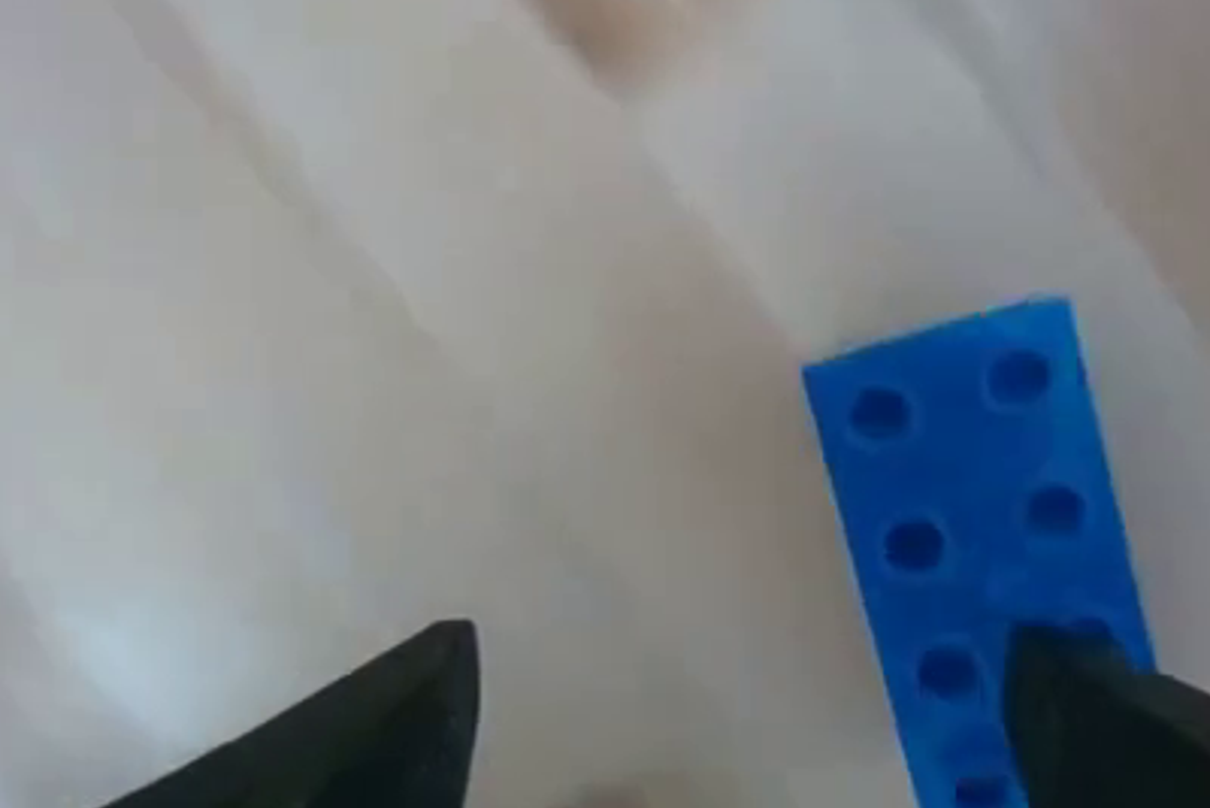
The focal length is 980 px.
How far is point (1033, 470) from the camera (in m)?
0.108
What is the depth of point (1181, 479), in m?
0.129
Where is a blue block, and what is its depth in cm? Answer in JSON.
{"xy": [954, 404], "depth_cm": 10.9}
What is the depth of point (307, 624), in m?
0.163
